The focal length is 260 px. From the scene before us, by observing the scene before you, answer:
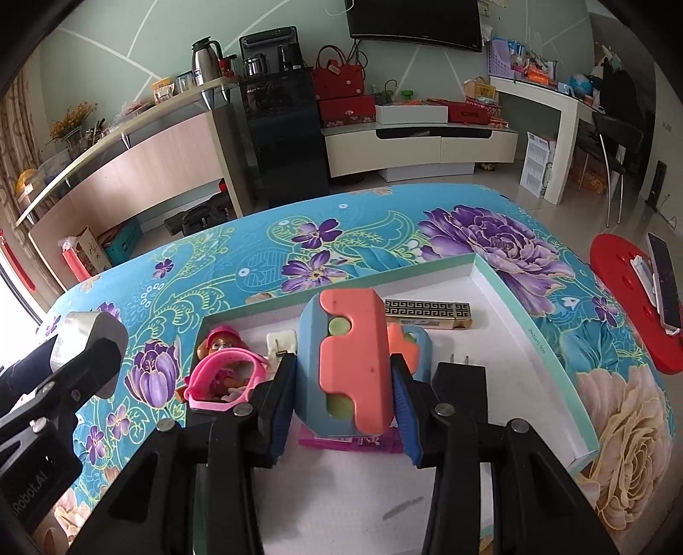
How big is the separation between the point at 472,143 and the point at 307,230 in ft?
4.831

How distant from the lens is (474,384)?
0.159 m

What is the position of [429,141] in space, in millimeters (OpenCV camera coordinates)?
(489, -837, 1199)

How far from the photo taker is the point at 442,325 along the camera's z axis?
0.222 metres

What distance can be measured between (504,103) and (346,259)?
209.4 cm

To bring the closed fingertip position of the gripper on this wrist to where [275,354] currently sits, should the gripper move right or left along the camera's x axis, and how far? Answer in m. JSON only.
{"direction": "left", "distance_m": 0.048}

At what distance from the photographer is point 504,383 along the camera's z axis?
0.179m

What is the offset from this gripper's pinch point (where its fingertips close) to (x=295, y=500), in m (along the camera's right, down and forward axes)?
(-0.033, 0.110, 0.011)

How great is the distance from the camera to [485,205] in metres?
0.362

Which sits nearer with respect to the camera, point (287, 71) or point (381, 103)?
point (287, 71)

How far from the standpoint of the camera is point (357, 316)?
0.120 meters

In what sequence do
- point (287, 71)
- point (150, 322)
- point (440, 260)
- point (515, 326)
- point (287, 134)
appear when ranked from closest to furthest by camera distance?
point (515, 326) → point (440, 260) → point (150, 322) → point (287, 71) → point (287, 134)

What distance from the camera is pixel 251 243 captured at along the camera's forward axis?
0.351 meters

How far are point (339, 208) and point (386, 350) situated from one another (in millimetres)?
309

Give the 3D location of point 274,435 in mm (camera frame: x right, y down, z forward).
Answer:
(-21, 44, 71)

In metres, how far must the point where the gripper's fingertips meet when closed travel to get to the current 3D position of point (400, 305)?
0.119

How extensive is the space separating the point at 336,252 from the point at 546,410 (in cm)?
28.5

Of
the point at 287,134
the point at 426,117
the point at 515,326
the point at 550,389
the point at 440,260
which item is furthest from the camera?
the point at 426,117

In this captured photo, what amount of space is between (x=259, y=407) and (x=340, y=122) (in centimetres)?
148.7

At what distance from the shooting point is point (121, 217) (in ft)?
3.802

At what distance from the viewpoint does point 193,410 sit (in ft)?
0.479

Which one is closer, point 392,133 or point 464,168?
point 392,133

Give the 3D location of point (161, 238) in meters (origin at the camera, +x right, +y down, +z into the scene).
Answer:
(-1.099, -0.338, 1.314)

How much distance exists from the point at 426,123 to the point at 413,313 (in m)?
1.413

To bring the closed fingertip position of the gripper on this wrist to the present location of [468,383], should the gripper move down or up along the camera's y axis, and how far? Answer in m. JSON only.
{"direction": "down", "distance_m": 0.026}

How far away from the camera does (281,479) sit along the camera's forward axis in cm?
15.2

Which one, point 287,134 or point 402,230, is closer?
point 402,230
